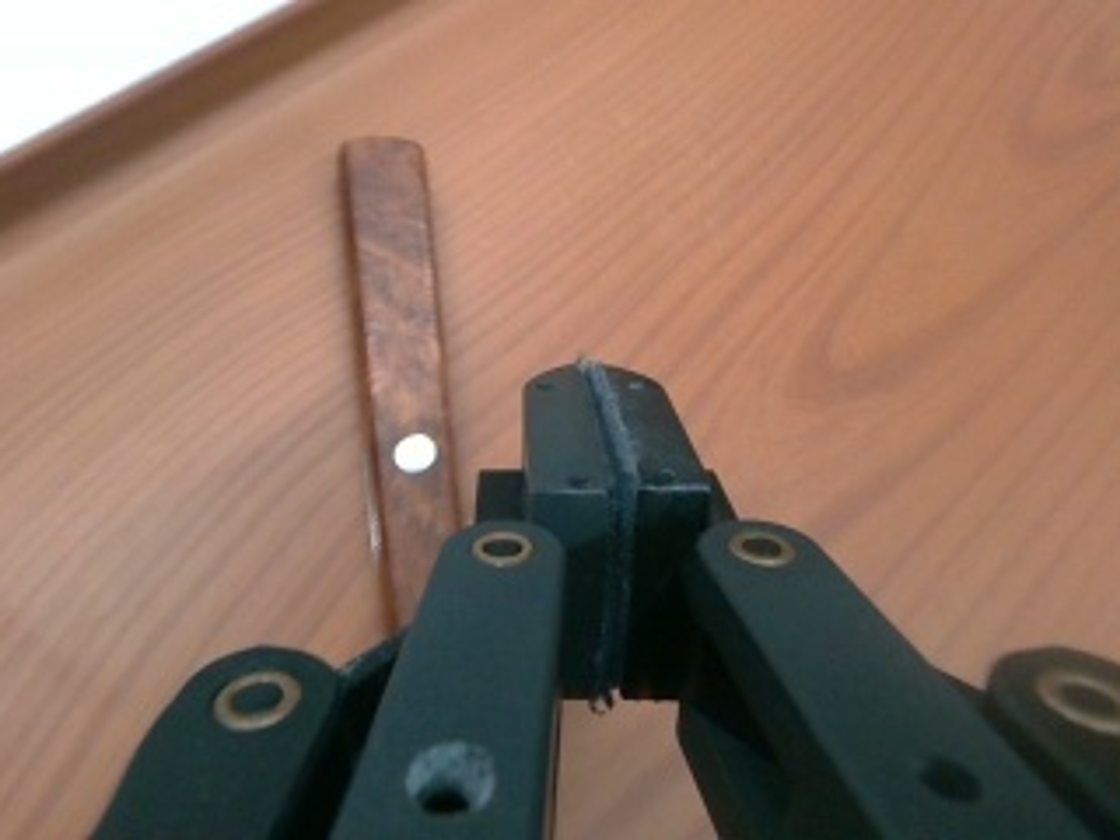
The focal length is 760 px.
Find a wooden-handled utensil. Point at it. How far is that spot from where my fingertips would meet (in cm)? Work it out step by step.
Where the fingertips would meet: pixel (576, 463), depth: about 11.2 cm
Wooden-handled utensil: pixel (400, 397), depth: about 13.3 cm
Ahead = object depth - fingertip depth = 13.3 - 11.2 = 2.1 cm
Right of the fingertips: about -2.9 cm
Down from the fingertips: about -1.0 cm
Distance = sqrt(ahead^2 + right^2 + down^2) = sqrt(2.1^2 + (-2.9)^2 + (-1.0)^2) = 3.7 cm
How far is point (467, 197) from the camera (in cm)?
15.1
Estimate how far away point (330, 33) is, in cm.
15.1
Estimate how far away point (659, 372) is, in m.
0.148
